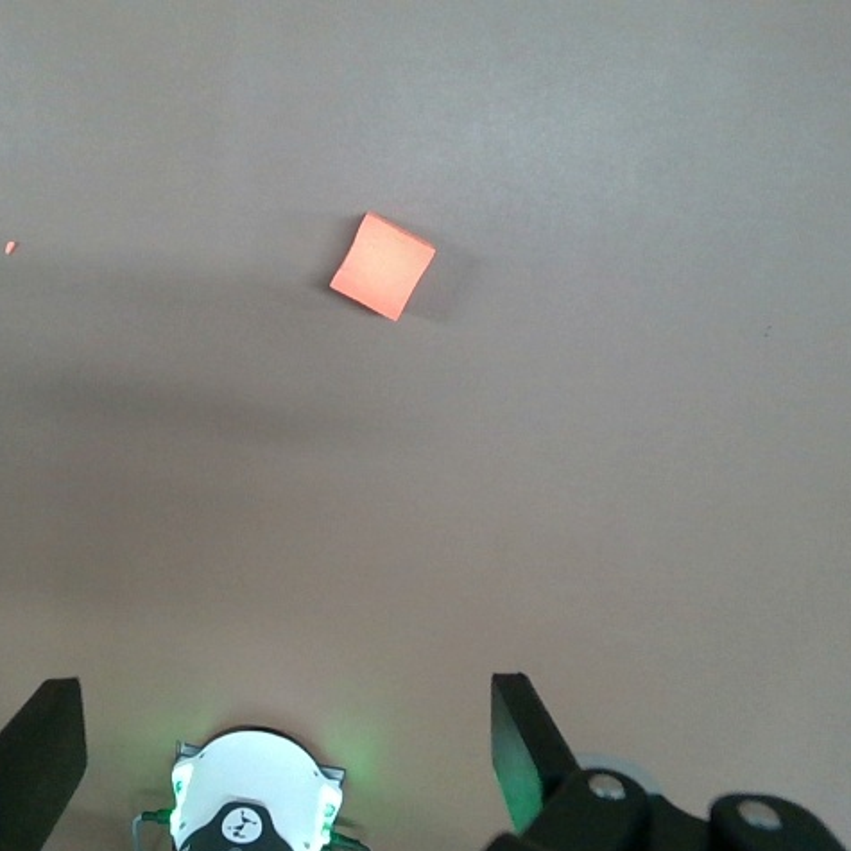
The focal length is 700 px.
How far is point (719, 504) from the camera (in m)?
0.64
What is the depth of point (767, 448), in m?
0.62
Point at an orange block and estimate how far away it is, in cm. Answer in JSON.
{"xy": [387, 260], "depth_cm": 55.1}
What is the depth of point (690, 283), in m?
0.58
